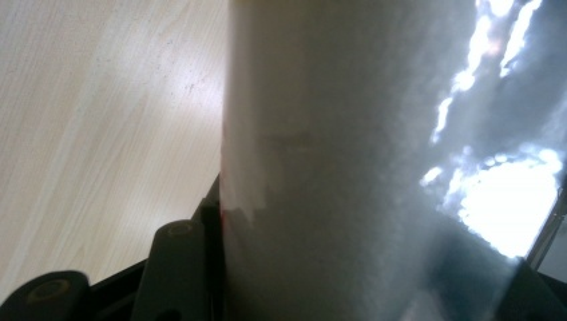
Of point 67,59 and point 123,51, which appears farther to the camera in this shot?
point 123,51

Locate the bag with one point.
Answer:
(348, 166)

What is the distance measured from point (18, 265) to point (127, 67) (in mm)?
162

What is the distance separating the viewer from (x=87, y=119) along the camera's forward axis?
0.21 metres

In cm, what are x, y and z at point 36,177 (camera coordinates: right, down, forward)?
(-16.1, 1.1, 18.8)

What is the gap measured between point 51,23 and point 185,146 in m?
0.18

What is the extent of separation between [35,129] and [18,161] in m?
0.02

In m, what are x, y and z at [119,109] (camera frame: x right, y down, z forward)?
(-0.131, -0.041, 0.233)

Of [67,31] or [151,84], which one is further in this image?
[151,84]

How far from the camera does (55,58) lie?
0.544 ft

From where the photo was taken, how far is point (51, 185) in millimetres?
202

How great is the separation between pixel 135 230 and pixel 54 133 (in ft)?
0.53

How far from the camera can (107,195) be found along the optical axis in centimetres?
26.5

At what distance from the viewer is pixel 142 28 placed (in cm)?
22.0

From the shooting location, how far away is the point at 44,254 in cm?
22.5

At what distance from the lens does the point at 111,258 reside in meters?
0.30

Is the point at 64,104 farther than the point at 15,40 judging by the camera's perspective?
Yes

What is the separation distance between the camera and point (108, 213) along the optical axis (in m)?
0.28
